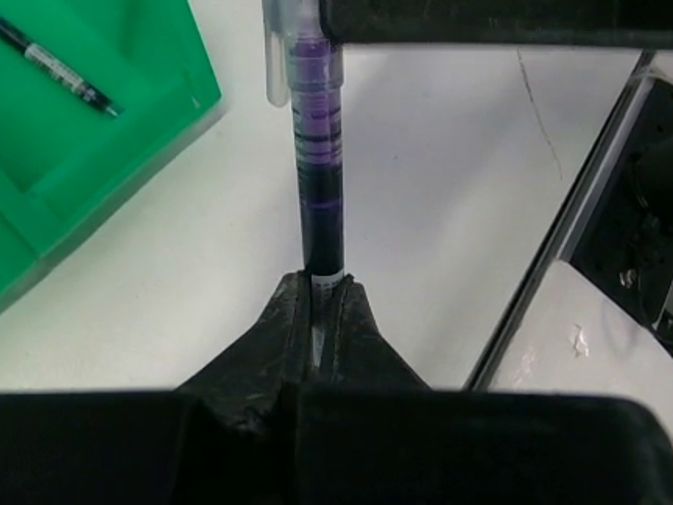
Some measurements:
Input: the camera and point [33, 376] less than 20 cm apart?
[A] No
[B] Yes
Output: [A]
